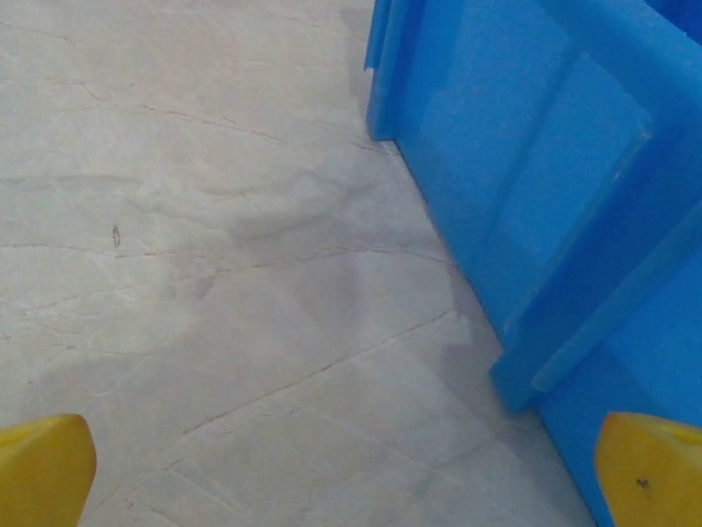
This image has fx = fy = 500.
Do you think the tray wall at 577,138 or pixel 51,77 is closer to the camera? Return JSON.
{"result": "tray wall at 577,138"}
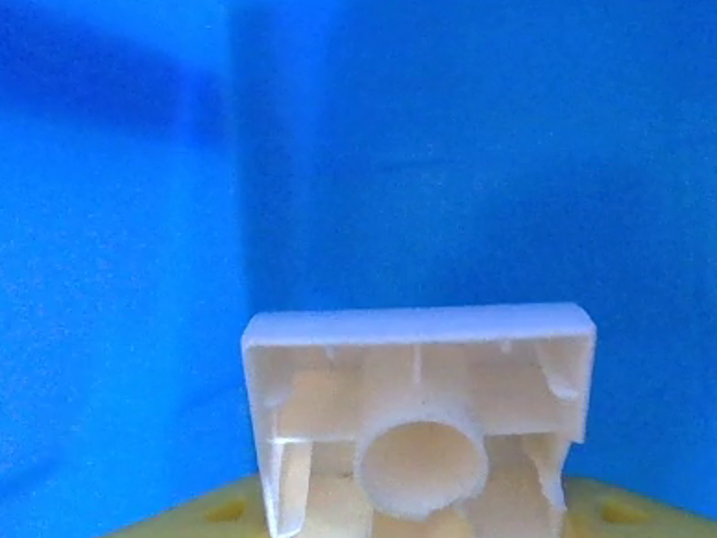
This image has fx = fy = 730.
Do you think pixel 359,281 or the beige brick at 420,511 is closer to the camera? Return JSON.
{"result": "beige brick at 420,511"}
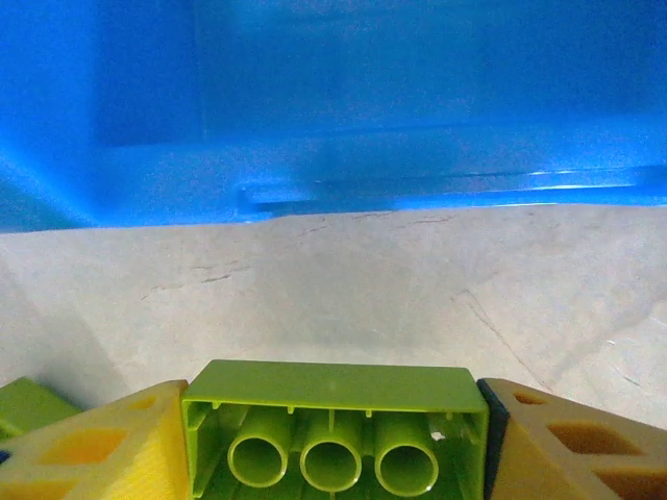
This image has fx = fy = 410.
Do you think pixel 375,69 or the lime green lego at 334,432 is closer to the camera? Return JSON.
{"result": "lime green lego at 334,432"}
